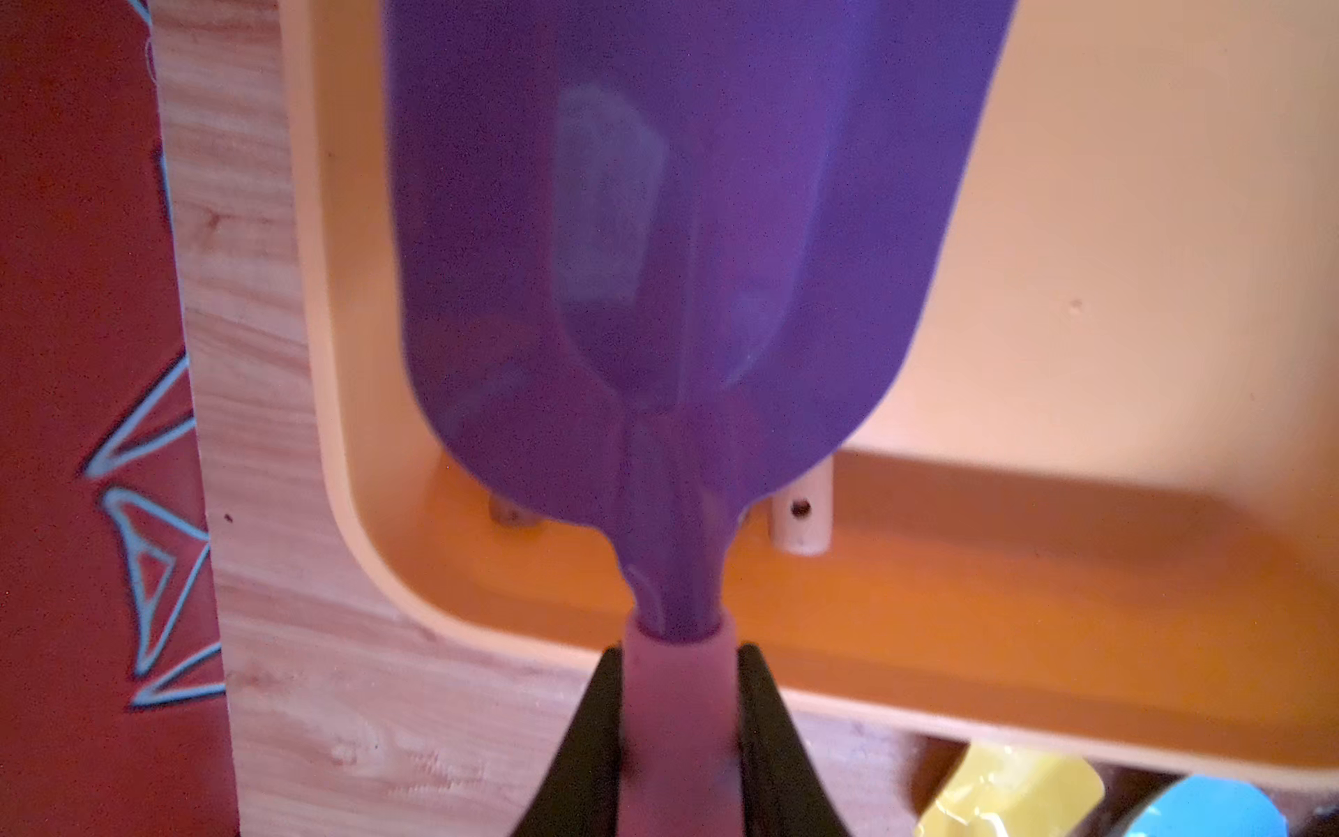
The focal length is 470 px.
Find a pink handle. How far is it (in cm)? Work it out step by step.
Position in the image: (681, 794)
Edge pixels: (621, 725), (737, 725)
Size in pixels = 737 − 621 = 116 px
Actual size ≈ 1.8 cm
Distance = focal length × actual size ÷ size in pixels = 470 × 1.8 ÷ 116 = 7.3 cm
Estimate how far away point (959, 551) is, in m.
0.20
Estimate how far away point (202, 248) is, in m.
0.19
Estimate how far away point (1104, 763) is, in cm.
23.3
